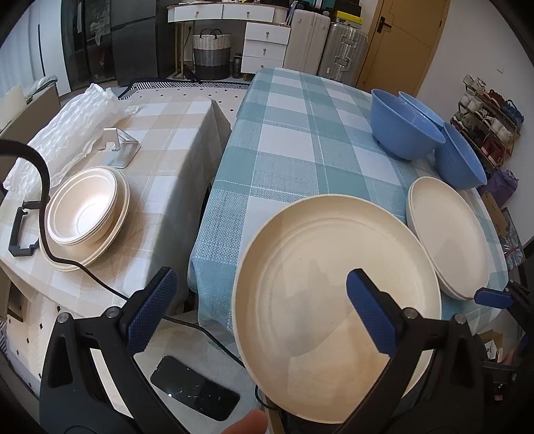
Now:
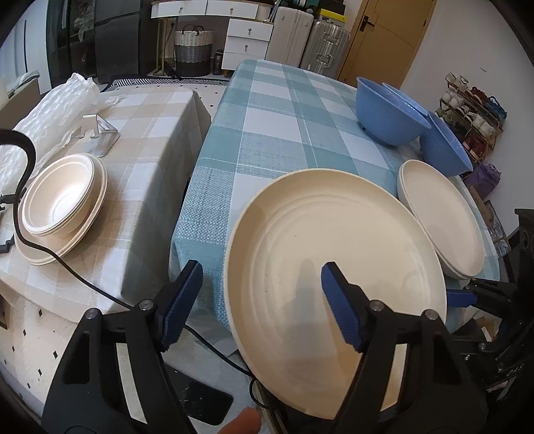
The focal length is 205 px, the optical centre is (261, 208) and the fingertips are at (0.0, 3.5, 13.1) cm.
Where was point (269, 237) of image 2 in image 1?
[277, 259]
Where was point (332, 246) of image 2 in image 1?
[336, 268]
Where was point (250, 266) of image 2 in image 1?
[257, 287]
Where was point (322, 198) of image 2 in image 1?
[329, 221]
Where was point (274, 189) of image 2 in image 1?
[284, 215]
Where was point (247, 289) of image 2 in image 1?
[252, 307]
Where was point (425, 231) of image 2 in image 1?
[428, 255]
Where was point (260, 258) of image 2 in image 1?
[267, 278]
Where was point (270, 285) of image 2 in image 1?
[275, 304]
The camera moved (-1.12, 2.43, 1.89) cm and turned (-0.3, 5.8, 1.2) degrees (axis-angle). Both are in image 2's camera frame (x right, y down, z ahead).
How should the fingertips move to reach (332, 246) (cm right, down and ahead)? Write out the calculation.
Same point in image 1: (336, 268)
Lens distortion: too large to triangulate
Depth by eye ≈ 18.7 cm
Right of the camera ≈ 6.9 cm
Down from the camera ≈ 3.7 cm
From the fingertips = (right, down, depth) - fingertips = (6.9, 3.7, 18.7) - (0.0, 3.5, 13.1) = (6.9, 0.2, 5.6) cm
Between the fingers? no
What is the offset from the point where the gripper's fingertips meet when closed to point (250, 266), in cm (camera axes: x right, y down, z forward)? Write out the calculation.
Same point in image 1: (257, 287)
Lens distortion: too large to triangulate
Depth by eye ≈ 15.1 cm
Right of the camera ≈ -0.9 cm
Down from the camera ≈ 4.4 cm
From the fingertips = (right, down, depth) - fingertips = (-0.9, 4.4, 15.1) - (0.0, 3.5, 13.1) = (-0.9, 0.9, 2.0) cm
Between the fingers? no
